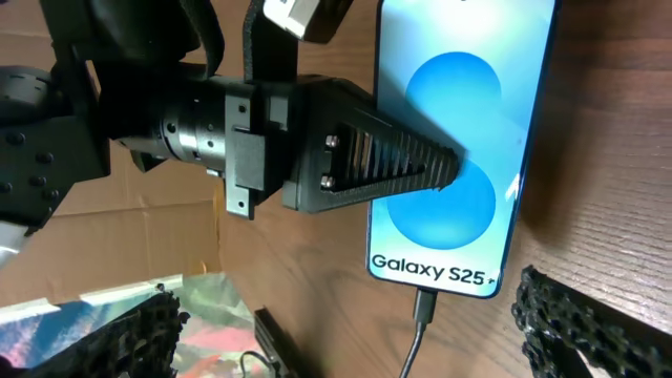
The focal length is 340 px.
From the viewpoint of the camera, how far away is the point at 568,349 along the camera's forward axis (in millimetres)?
65

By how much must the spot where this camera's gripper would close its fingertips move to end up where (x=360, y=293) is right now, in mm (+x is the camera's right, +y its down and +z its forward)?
(31, 83, 285)

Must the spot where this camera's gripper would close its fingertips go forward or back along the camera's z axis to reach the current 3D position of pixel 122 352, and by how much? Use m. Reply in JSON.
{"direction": "back", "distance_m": 0.020}

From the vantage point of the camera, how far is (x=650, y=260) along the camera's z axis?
163mm

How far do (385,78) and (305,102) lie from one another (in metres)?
0.04

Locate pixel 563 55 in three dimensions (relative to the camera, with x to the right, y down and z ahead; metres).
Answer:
(0.128, -0.074, 0.188)

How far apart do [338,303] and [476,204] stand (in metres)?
0.29

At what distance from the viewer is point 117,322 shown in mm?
74

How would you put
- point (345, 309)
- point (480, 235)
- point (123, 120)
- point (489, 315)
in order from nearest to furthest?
point (480, 235) < point (123, 120) < point (489, 315) < point (345, 309)

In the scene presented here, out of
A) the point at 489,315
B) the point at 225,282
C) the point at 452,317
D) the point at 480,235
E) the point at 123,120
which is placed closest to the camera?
the point at 480,235

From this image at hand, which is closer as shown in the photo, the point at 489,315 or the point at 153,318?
the point at 153,318

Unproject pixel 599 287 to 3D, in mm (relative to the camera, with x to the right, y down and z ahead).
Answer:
(144, 54, 182)

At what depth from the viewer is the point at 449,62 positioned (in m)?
0.16

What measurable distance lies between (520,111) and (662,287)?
10.9 centimetres

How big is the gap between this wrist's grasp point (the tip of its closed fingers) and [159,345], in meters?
0.05

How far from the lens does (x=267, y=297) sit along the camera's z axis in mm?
650

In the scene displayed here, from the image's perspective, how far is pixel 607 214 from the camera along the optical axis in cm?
17.6

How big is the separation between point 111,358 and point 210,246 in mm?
956

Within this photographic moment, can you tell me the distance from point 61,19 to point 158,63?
0.04 m

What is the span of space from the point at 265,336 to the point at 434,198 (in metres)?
0.54

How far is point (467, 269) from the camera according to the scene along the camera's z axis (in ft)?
0.60

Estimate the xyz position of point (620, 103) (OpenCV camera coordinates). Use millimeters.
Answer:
(143, -42, 168)

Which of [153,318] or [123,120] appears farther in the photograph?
[123,120]

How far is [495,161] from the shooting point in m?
0.16

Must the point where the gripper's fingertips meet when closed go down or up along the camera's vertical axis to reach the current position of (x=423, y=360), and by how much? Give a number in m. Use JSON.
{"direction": "down", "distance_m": 0.119}

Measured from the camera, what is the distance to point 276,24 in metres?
0.17

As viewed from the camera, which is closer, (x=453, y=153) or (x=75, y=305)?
(x=453, y=153)
